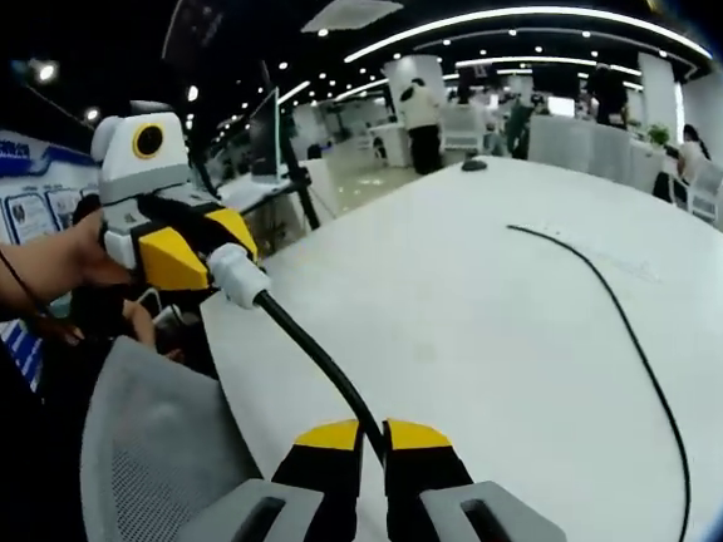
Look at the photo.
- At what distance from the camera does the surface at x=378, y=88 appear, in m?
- 5.103 metres from the camera.
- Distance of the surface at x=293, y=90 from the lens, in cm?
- Maybe 487.0 centimetres.
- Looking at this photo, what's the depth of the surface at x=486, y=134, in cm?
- That's 252.9 centimetres.
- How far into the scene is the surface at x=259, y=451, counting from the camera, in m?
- Somewhere near 0.223 metres.
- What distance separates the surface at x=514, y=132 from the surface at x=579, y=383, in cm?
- The distance is about 269.7 centimetres.
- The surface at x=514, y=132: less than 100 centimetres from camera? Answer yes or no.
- no
